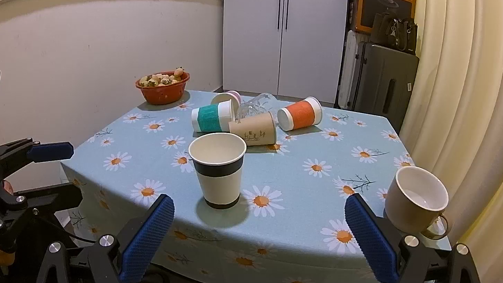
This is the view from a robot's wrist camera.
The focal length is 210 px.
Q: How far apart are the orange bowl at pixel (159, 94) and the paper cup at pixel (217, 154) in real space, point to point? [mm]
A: about 409 millimetres
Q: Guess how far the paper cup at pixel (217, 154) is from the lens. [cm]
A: about 28.9 centimetres
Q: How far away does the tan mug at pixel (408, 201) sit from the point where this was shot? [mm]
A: about 219 millimetres
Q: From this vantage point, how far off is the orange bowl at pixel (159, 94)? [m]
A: about 0.583 metres
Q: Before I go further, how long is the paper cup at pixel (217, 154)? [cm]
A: about 10.5 centimetres
